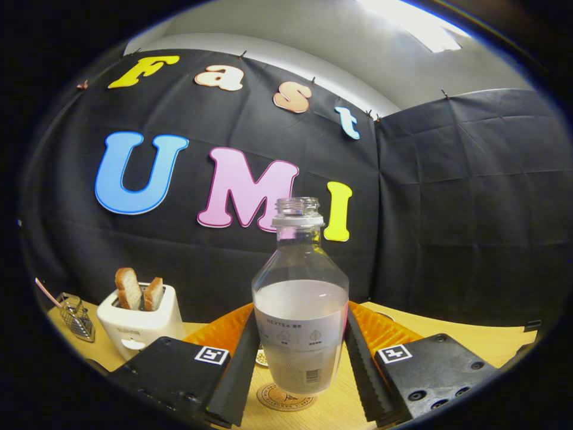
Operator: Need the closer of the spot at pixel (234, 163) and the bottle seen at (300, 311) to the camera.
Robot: bottle seen at (300, 311)
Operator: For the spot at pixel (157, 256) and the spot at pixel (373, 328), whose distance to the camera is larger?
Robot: spot at pixel (157, 256)
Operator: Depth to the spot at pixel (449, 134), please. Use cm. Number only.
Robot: 73
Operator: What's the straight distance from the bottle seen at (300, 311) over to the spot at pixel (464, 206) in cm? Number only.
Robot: 103
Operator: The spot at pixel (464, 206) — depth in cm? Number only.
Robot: 65
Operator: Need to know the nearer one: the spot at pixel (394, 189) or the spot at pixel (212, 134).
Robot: spot at pixel (212, 134)
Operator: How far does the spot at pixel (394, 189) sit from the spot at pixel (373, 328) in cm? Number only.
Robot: 112
